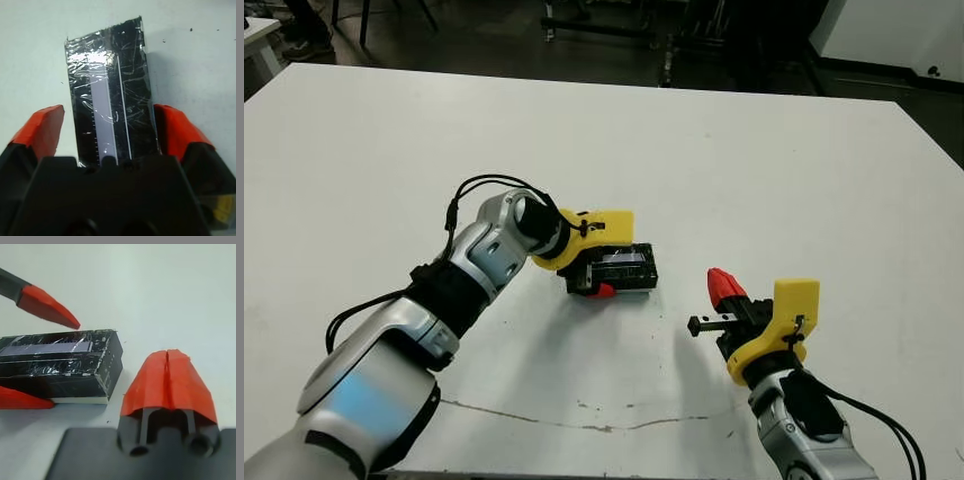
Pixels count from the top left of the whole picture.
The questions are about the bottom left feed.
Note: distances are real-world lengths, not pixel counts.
The spot at pixel [222, 329] lies at a distance from the spot at pixel [216, 339] of about 17 millimeters.
Along the camera's viewing axis, the spot at pixel [222, 329] is 197 millimeters out.
From the camera's viewpoint, the closer of the spot at pixel [216, 339] and the spot at pixel [188, 316] is the spot at pixel [216, 339].
In this image, the depth of the spot at pixel [204, 291] is roughly 256 millimeters.
The distance separating the spot at pixel [188, 316] and the spot at pixel [204, 291] is roughly 56 millimeters.
